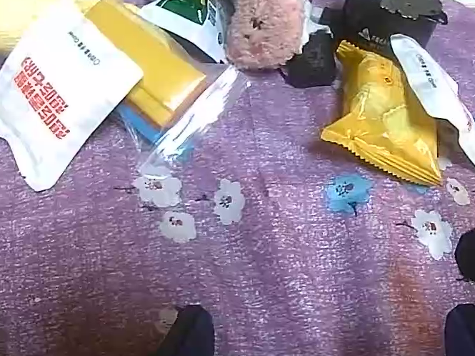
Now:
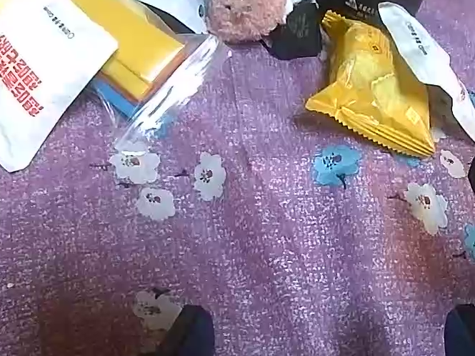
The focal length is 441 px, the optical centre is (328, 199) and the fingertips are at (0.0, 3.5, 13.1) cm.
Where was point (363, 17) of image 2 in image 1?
[376, 48]
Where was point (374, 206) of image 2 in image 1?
[383, 232]
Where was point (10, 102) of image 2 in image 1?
[37, 123]
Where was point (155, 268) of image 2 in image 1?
[177, 287]
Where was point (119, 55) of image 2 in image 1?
[144, 83]
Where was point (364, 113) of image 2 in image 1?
[376, 143]
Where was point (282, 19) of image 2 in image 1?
[298, 50]
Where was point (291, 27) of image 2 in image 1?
[306, 56]
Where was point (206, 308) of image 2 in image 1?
[223, 323]
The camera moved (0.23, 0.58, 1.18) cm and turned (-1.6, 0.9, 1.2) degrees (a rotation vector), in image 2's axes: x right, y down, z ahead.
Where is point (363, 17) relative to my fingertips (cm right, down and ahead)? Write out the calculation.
Same point in image 1: (376, 48)
Lens distortion: too large to triangulate
Depth ≈ 22.3 cm
Right of the camera ≈ 1.9 cm
Down from the camera ≈ -9.8 cm
Offset = (right, down, depth) - fingertips = (1.9, -9.8, 22.3) - (0.0, 3.5, 13.1) = (1.9, -13.3, 9.2) cm
Between the fingers? no
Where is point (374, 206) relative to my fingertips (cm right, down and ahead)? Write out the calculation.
Same point in image 1: (383, 232)
Lens distortion: small
With the camera's turn undone = (383, 232) rotated by (1.6, -0.9, -1.2) degrees = (376, 219)
Disparity in y = 219 - 206 = 13 px
Pixels from centre = 219 - 199 = 20 px
Depth = (focal length * move down - pixels from centre * move ahead) / disparity = (441 * 0.58 - 20 * 1.18) / 13 = (255.78 - 23.6) / 13 = 232.18 / 13 = 17.9 cm
Right of the camera = (x - centre x) * depth / focal length = (374 - 328) * 17.9 / 441 = 1.9 cm
Down from the camera = (y - centre y) * depth / focal length = (206 - 199) * 17.9 / 441 = 0.3 cm
Offset = (right, down, depth) - fingertips = (1.9, 0.3, 17.9) - (0.0, 3.5, 13.1) = (1.9, -3.2, 4.8) cm
Between the fingers? no
